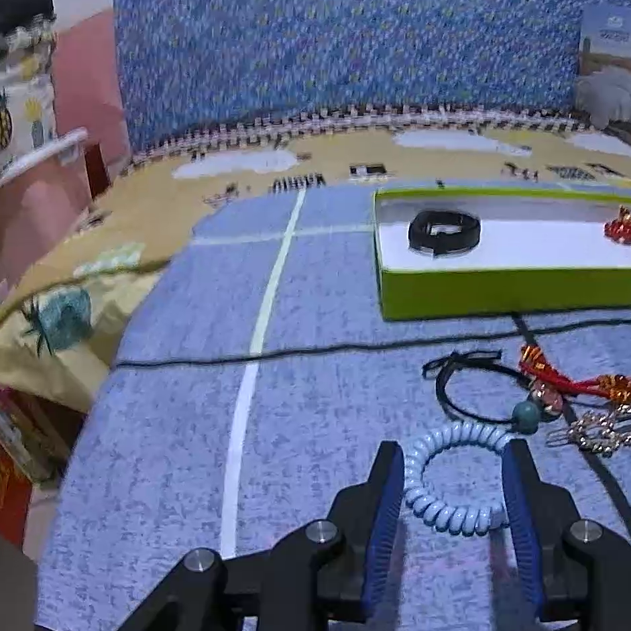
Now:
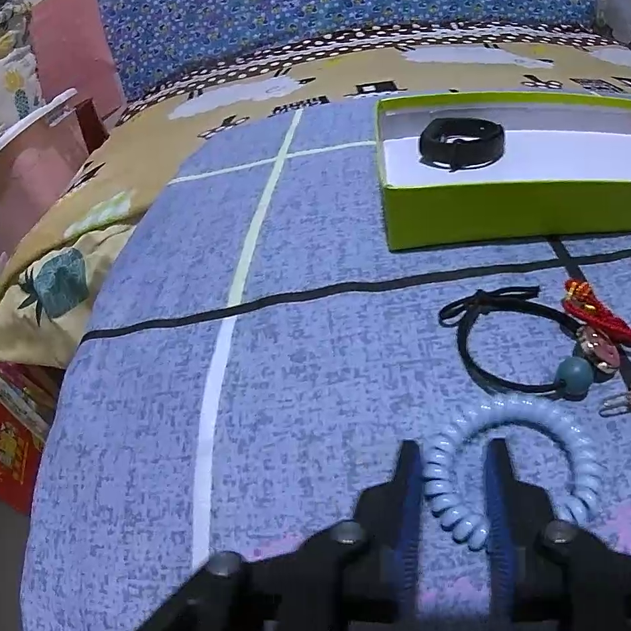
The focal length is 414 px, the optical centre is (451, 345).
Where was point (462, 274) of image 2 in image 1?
[441, 341]
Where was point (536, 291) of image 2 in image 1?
[499, 355]
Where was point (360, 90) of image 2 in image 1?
[353, 171]
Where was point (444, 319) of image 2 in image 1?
[426, 372]
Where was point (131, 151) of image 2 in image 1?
[137, 204]
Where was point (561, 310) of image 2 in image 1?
[518, 370]
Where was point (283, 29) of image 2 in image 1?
[284, 101]
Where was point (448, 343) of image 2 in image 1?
[429, 391]
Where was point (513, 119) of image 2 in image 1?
[489, 210]
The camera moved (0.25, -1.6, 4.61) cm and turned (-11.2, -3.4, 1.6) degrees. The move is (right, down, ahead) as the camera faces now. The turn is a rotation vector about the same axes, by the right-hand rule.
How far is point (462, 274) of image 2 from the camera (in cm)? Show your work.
In image 1: (441, 341)
Lens distortion: small
With the camera's turn undone = (441, 341) rotated by (11.2, 3.4, -1.6) degrees = (464, 259)
Shift in y = 259 − 274 = -15 px
Pixels from centre = 259 − 345 = -86 px
Depth = (focal length × move down − pixels from centre × move ahead) / shift = (414 × (-1.6) − (-86) × 4.61) / (-15) = (-662.4 − (-396.46)) / (-15) = -265.94 / (-15) = 17.7 cm
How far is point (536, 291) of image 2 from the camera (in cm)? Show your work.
In image 1: (499, 355)
Lens distortion: small
With the camera's turn undone = (499, 355) rotated by (11.2, 3.4, -1.6) degrees = (524, 271)
Shift in y = 271 − 291 = -20 px
Pixels from centre = 271 − 345 = -74 px
Depth = (focal length × move down − pixels from centre × move ahead) / shift = (414 × (-1.6) − (-74) × 4.61) / (-20) = (-662.4 − (-341.14)) / (-20) = -321.26 / (-20) = 16.1 cm
